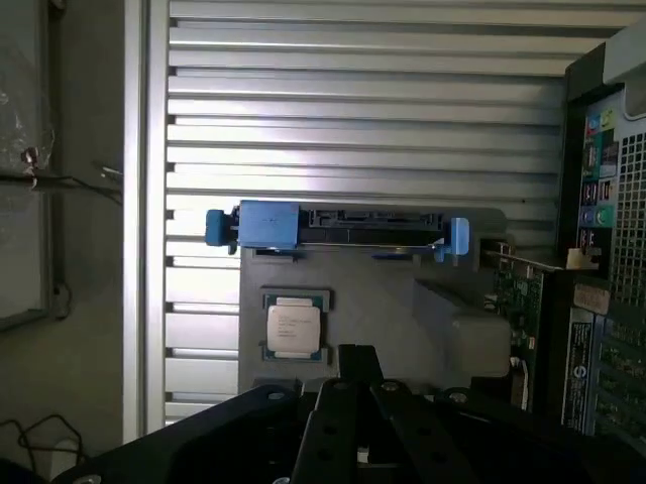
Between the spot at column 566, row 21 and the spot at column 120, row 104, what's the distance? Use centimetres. Roughly 113.3 centimetres in a straight line.
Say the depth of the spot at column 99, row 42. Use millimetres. Approximately 1116 millimetres.
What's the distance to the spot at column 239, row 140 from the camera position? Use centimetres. Approximately 33.4 centimetres.
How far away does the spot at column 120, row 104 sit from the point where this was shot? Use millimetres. Maybe 1120 millimetres.
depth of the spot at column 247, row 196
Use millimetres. It's 336 millimetres away.
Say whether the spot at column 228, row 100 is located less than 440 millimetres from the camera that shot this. Yes.
